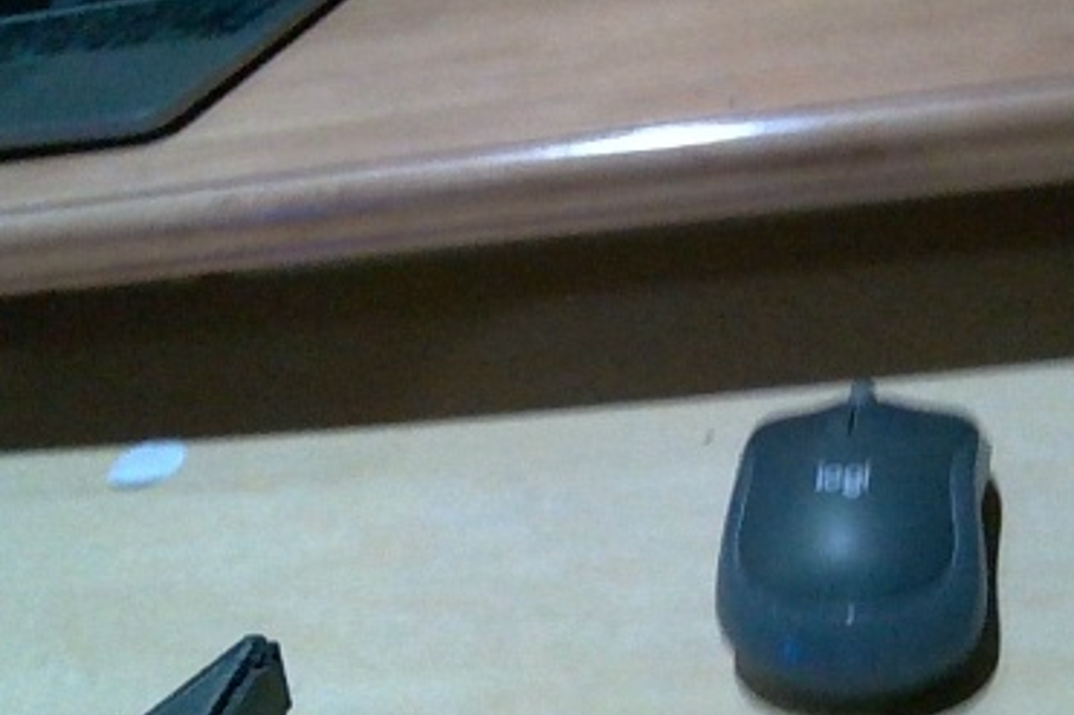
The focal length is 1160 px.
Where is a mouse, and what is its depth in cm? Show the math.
Position in the image: (855, 586)
Opposite edges: (722, 550), (985, 550)
Apparent size = 985 - 722 = 263 px
Actual size ≈ 5.4 cm
Distance = focal length * actual size / apparent size = 1160 * 5.4 / 263 = 23.8 cm
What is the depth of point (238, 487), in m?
0.345
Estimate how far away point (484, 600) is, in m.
0.288
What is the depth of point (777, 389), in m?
0.338
